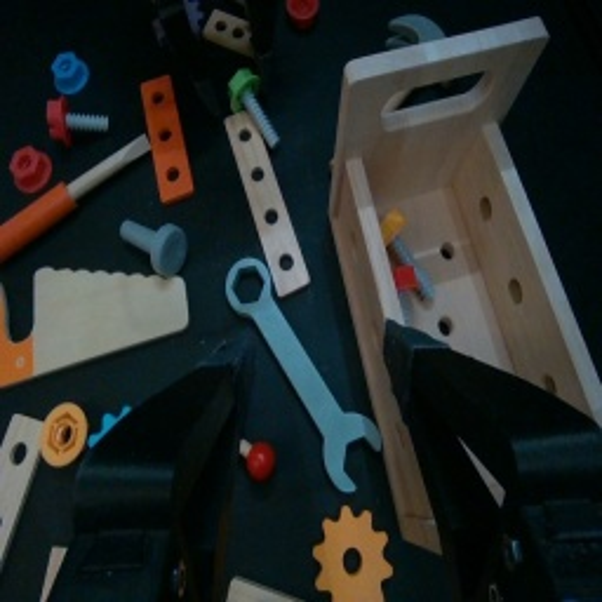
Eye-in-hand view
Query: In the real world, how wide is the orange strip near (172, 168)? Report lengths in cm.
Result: 2.6
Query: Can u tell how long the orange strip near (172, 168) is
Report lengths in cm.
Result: 10.0
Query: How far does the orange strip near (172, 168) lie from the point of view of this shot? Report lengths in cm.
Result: 31.3
